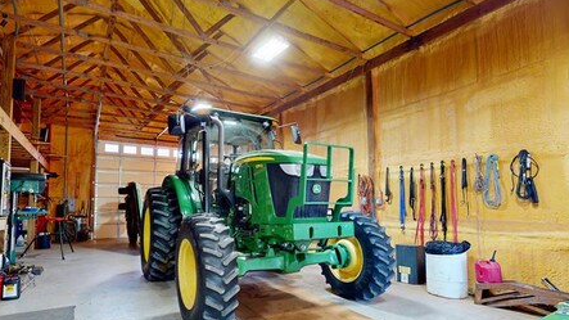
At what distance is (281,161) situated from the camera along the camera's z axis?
2.76 m

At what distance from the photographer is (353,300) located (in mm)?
3283

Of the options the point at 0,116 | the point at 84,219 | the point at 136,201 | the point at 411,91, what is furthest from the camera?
the point at 84,219

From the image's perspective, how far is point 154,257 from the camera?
3791 mm

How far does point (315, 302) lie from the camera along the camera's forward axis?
3.20 m

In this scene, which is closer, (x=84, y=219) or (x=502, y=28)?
(x=502, y=28)

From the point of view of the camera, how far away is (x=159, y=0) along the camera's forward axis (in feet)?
19.1

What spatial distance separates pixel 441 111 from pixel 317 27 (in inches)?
92.7

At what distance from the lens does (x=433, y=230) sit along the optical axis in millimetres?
4375

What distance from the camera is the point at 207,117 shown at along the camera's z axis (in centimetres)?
337

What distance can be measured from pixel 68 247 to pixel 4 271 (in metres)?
4.48

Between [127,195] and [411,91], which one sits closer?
[411,91]

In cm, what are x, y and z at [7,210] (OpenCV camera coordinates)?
(-424, 77, 445)

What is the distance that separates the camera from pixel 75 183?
32.3ft

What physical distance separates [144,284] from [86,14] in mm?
5737

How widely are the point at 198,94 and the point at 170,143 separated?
14.7ft

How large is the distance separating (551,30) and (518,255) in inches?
94.4

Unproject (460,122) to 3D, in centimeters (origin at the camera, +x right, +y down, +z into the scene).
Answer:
(222, -45, 425)

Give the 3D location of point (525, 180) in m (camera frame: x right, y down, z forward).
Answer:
(2.58, 0.25, 3.57)

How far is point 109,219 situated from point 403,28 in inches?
385

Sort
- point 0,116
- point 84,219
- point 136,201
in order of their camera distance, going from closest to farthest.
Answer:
point 0,116 < point 136,201 < point 84,219

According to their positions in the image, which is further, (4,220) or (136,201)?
(136,201)

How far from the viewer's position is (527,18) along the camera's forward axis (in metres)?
3.80
